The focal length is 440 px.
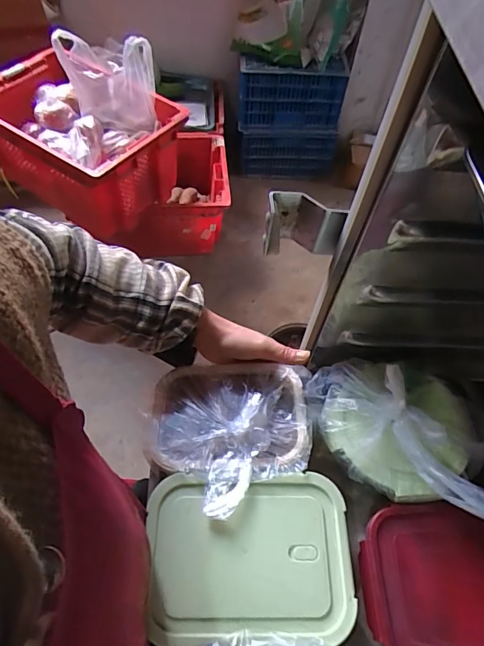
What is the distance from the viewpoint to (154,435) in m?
0.461

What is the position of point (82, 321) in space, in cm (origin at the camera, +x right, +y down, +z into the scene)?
(-16.1, -0.2, 44.8)

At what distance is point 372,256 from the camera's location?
0.382 metres

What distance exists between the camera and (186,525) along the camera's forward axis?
41.9 centimetres

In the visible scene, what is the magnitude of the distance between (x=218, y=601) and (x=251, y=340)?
9.59 inches

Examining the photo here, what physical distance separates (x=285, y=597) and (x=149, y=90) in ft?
4.420

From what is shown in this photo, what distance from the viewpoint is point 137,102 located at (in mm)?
1338

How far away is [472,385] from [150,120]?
1.193 m

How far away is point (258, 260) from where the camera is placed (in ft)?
5.407

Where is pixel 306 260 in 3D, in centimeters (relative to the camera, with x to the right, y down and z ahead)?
(21.7, -20.8, 148.5)

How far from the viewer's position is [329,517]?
0.425 metres

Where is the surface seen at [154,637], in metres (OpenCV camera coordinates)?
(-0.074, 0.267, 0.377)

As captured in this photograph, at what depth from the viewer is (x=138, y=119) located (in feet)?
4.433

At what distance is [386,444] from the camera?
0.431 metres

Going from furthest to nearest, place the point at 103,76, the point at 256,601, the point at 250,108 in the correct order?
1. the point at 250,108
2. the point at 103,76
3. the point at 256,601

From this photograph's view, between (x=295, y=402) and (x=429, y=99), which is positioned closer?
(x=429, y=99)

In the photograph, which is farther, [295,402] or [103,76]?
[103,76]

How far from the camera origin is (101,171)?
3.922 ft

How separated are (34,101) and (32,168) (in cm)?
27.7

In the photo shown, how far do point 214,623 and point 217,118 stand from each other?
5.469ft

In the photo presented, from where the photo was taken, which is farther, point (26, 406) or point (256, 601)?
point (256, 601)

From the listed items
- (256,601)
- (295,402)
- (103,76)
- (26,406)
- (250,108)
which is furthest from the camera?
(250,108)

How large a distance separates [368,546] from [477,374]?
0.257 m
